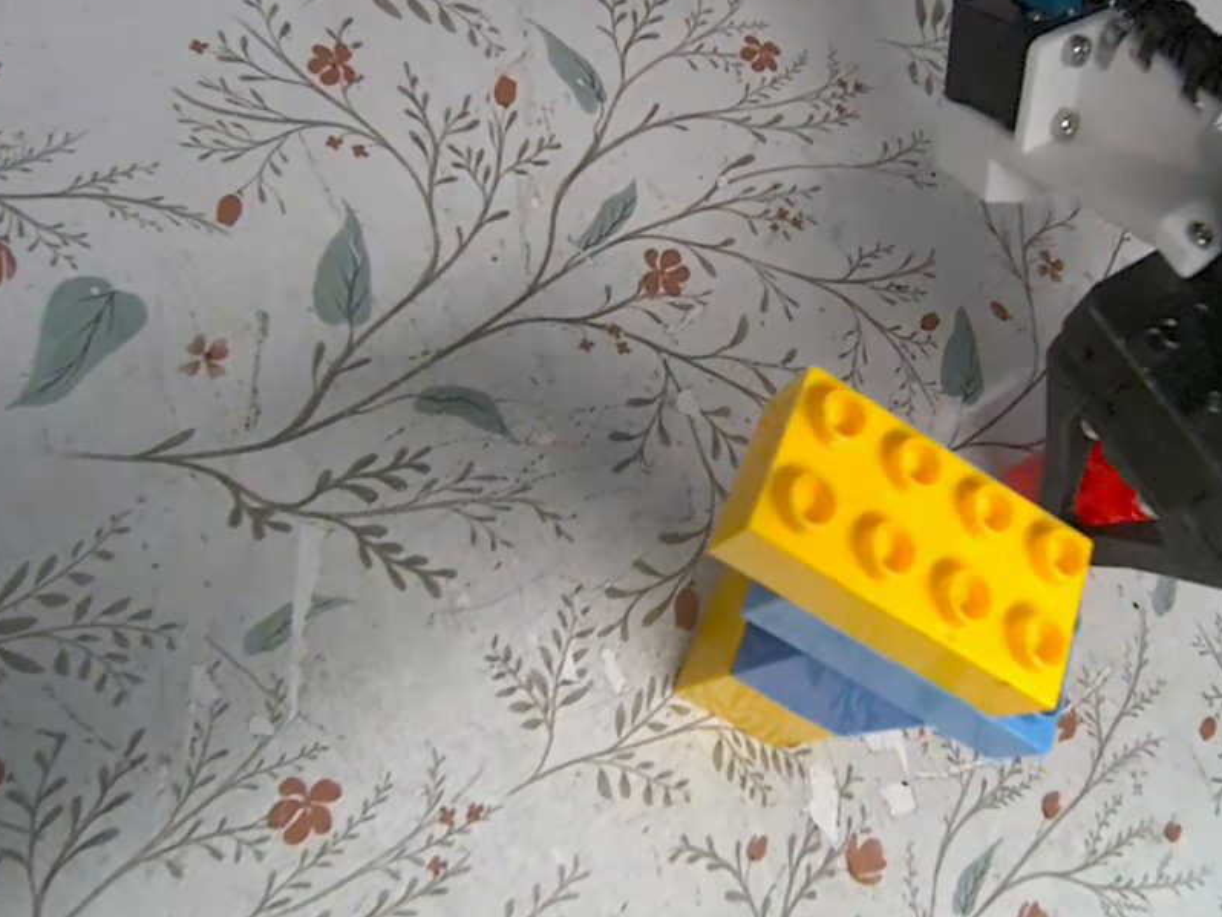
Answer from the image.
From the image, estimate how long the yellow toy block @ <867, 522> really is. Answer: Approximately 65 millimeters
Wider than 20 millimeters? I mean the yellow toy block @ <867, 522>. Write 1 for yes and 0 for no. Answer: 1
